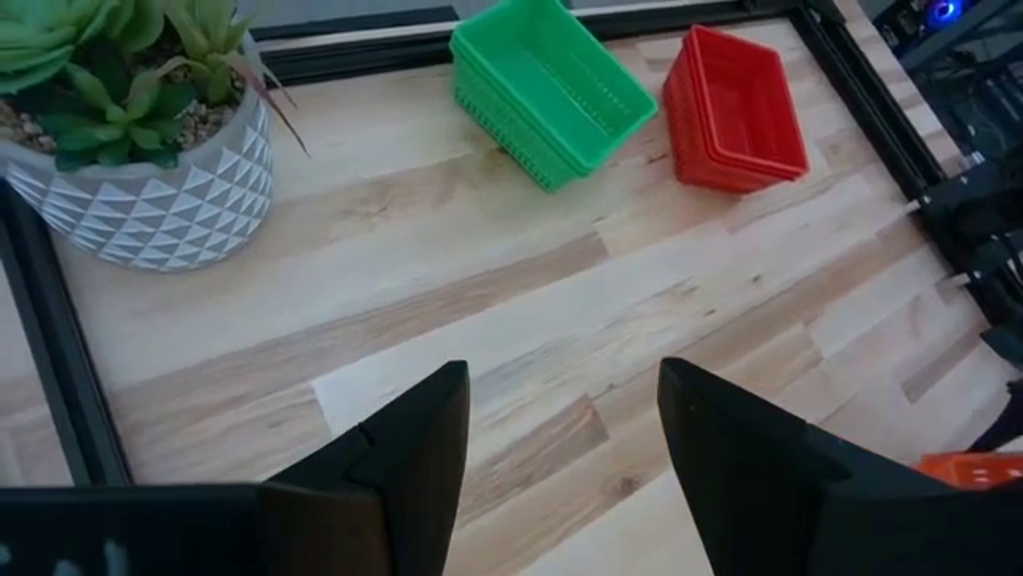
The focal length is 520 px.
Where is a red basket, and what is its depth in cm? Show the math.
Location: (732, 127)
Edge pixels: (707, 30), (747, 191)
Span in the image = √((747 − 707)² + (191 − 30)²) = 166 px
Actual span ≈ 16.7 cm
Depth = focal length × actual span ÷ span in the image = 520 × 16.7 ÷ 166 = 52.3 cm
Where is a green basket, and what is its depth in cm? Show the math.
Location: (549, 93)
Edge pixels: (491, 133), (590, 36)
Span in the image = √((590 − 491)² + (133 − 36)²) = 139 px
Actual span ≈ 12.4 cm
Depth = focal length × actual span ÷ span in the image = 520 × 12.4 ÷ 139 = 46.4 cm
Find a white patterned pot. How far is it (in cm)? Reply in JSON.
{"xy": [157, 218], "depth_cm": 27.0}
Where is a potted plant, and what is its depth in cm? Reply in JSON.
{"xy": [136, 127], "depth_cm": 23.2}
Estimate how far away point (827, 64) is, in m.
0.704
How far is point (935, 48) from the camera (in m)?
2.025
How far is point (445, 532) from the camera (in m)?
0.085
